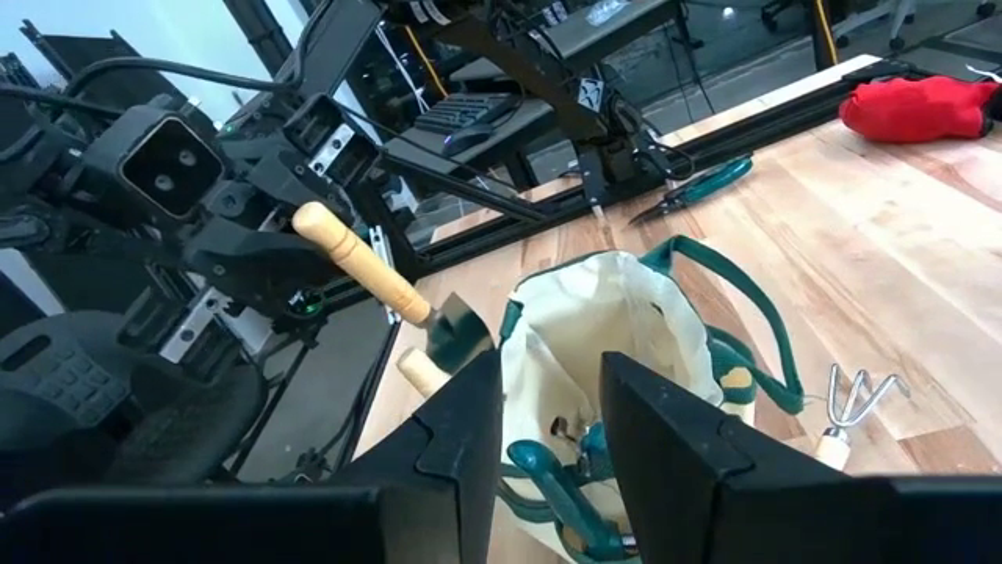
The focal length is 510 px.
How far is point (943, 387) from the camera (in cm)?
32.7
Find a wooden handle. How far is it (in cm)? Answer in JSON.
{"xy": [318, 226], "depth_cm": 23.6}
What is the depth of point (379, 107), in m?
3.55
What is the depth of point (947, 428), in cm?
30.6
